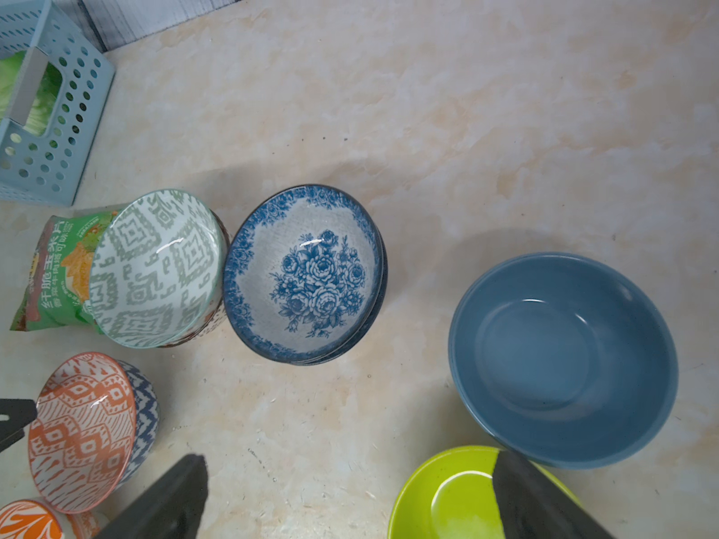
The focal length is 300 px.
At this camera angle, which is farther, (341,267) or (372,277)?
(341,267)

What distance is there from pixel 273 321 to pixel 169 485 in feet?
0.502

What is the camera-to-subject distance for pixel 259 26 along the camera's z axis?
0.362 meters

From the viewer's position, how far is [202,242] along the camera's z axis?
257 millimetres

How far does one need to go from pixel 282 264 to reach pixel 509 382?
0.608ft

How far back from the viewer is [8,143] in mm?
299

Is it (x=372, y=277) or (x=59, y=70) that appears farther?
(x=59, y=70)

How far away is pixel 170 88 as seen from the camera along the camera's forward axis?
37.7 centimetres

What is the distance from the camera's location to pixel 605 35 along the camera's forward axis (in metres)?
0.261

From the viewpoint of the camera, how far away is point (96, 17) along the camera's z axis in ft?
1.303

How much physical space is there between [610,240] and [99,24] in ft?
2.064

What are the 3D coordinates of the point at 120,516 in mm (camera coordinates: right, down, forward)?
(-54, 52, 63)

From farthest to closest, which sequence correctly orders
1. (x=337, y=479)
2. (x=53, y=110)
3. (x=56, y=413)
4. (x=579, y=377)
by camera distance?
(x=53, y=110), (x=56, y=413), (x=337, y=479), (x=579, y=377)

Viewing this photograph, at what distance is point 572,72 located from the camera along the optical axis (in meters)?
0.260

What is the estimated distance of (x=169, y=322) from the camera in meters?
0.234

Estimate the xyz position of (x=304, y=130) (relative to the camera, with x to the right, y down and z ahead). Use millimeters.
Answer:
(-57, -132, 312)

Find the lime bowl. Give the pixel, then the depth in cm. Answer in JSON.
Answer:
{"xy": [445, 495], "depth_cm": 20.2}

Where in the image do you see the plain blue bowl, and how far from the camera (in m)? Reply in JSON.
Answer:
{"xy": [561, 360], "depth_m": 0.210}

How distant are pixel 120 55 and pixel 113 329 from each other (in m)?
0.407
